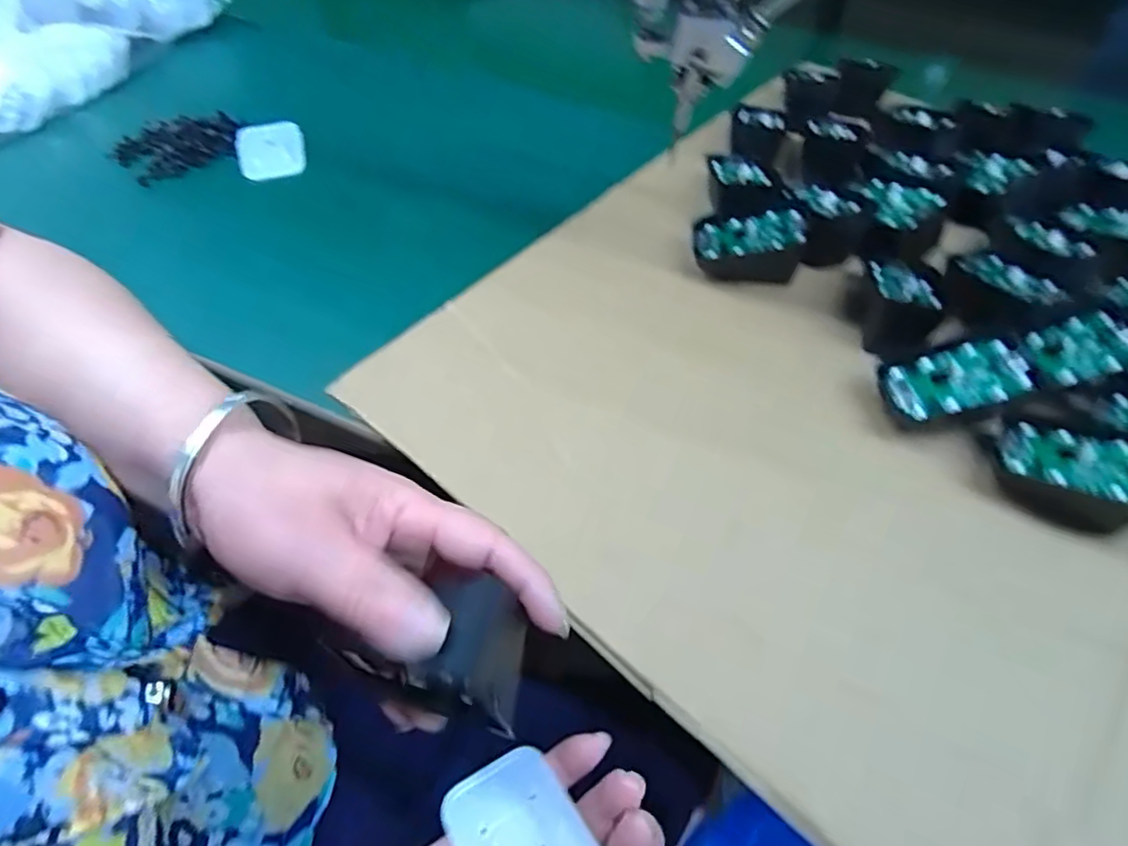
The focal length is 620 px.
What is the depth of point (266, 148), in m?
0.469
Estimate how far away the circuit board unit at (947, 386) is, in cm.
32.1
